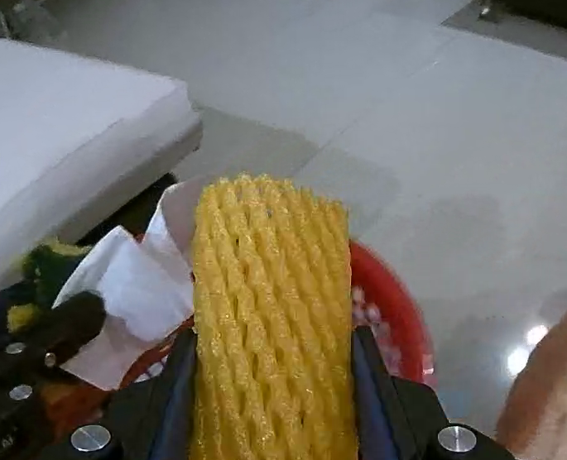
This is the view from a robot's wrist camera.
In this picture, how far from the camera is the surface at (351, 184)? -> About 963 mm.
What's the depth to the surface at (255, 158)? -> I'd estimate 1092 mm.
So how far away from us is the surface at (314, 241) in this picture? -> Approximately 123 mm.
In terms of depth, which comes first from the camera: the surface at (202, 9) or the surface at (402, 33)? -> The surface at (402, 33), by the look of it.
